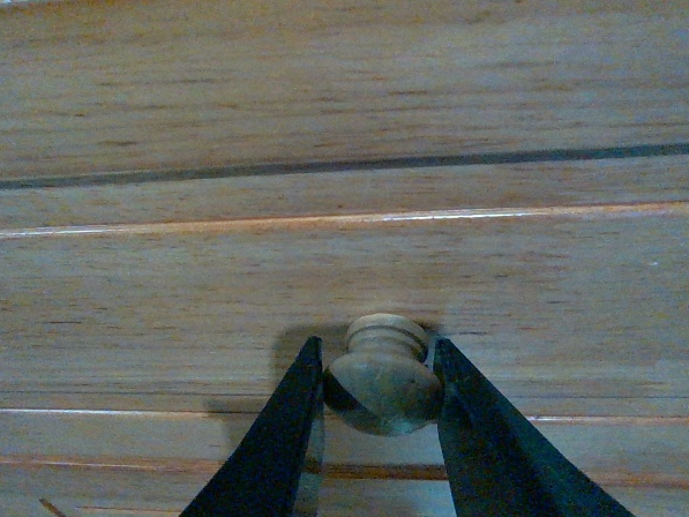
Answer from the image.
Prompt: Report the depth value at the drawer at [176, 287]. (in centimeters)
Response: I'd estimate 9.5 cm.

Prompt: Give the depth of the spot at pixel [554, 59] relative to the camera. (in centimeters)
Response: 6.3 cm or so.

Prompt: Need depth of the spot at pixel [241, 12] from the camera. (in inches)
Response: I'd estimate 2.4 in.

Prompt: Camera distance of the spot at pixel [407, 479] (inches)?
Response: 5.9 in, roughly.

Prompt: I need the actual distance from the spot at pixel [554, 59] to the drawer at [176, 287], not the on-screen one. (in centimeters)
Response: Around 7.9 cm.

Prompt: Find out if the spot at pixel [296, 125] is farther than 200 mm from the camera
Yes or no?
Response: no

